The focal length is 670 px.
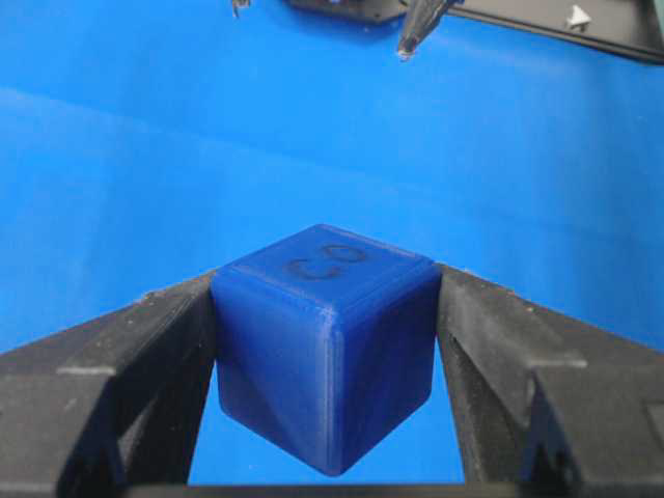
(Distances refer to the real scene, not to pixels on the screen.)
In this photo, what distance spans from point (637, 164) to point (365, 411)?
566 millimetres

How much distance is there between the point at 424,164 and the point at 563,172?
0.428 ft

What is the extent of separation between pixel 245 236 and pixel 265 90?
0.508ft

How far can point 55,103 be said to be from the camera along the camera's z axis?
1.700ft

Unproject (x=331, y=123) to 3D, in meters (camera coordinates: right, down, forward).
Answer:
(0.003, -0.114, 0.574)

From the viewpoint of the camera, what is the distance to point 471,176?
22.56 inches

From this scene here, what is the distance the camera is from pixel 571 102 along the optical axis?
651 millimetres

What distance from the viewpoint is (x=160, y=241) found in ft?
1.548

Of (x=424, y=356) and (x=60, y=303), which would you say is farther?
(x=60, y=303)

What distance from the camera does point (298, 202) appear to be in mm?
518

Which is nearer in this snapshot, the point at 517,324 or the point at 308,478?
the point at 517,324

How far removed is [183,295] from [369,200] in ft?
1.355

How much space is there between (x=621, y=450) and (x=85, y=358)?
0.070 m

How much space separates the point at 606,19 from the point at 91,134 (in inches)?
22.01

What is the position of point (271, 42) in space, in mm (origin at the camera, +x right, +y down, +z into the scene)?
(-51, -197, 614)

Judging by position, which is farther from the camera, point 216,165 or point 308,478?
point 216,165

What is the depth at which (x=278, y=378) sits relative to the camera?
143 mm

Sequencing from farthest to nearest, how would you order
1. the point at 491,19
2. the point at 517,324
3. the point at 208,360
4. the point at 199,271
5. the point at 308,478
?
the point at 491,19 → the point at 199,271 → the point at 308,478 → the point at 208,360 → the point at 517,324

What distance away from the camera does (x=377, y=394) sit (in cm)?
14.7

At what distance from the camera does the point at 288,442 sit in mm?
148

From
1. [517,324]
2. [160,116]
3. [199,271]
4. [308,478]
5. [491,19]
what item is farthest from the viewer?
[491,19]

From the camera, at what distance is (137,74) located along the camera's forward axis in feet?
1.822

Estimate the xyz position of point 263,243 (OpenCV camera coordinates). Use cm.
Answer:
(-4.7, -1.1, 49.0)
